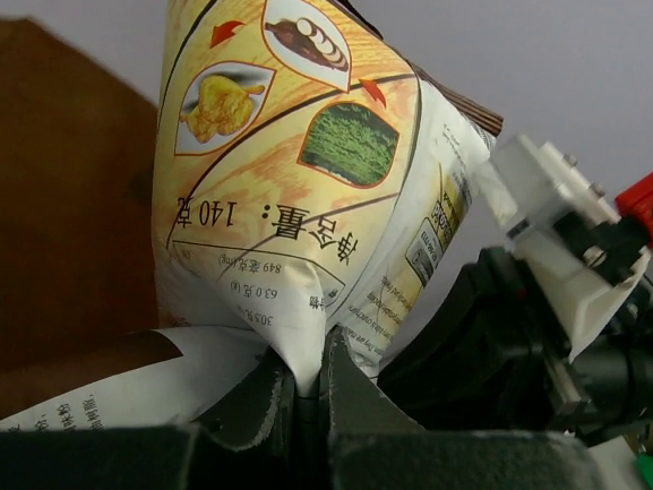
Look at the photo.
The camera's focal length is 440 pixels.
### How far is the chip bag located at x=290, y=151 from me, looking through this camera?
11.9 cm.

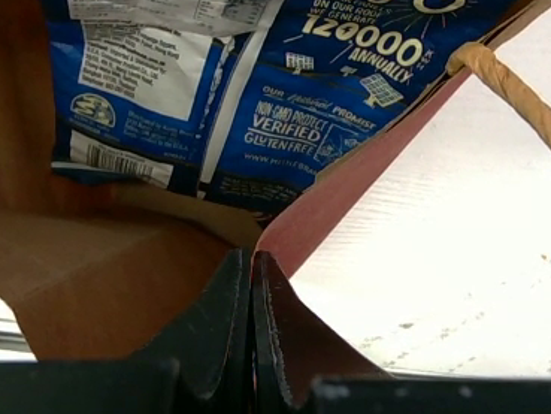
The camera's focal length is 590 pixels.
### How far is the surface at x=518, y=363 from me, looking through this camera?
39.5 cm.

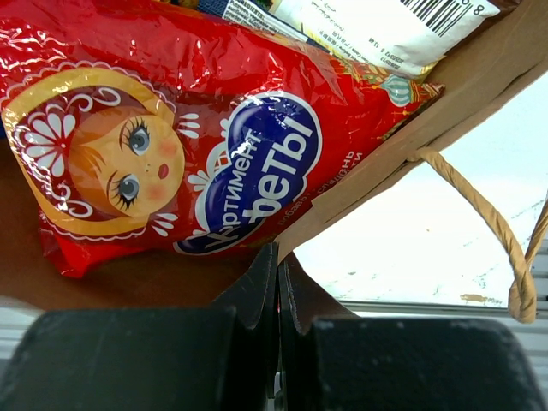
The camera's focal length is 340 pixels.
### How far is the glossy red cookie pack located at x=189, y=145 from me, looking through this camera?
14.5 cm.

